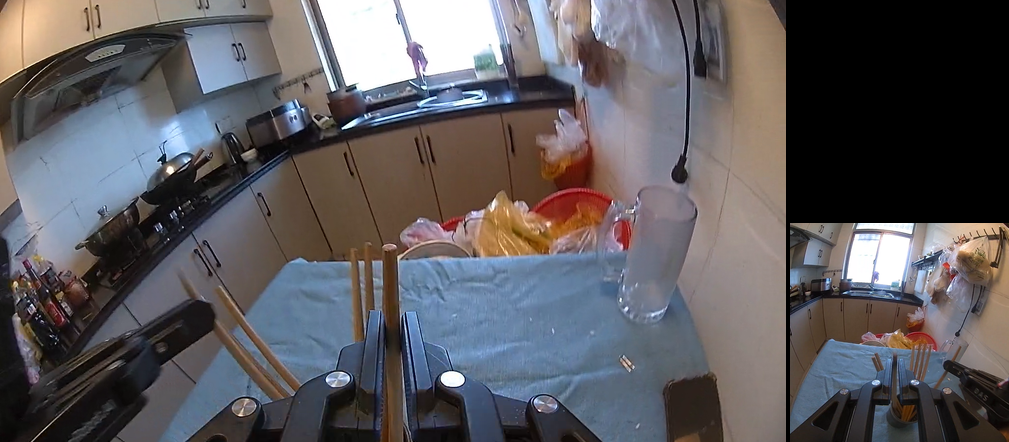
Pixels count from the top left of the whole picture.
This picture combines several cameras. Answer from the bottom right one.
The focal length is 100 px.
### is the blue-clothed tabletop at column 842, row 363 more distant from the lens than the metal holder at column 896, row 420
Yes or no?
yes

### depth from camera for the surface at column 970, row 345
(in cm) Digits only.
54.3

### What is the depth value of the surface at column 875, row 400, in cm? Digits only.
6.3

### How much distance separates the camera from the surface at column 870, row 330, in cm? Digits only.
147.6

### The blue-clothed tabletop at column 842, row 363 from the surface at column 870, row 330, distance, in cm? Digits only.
114.6

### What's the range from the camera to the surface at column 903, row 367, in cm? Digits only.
10.4

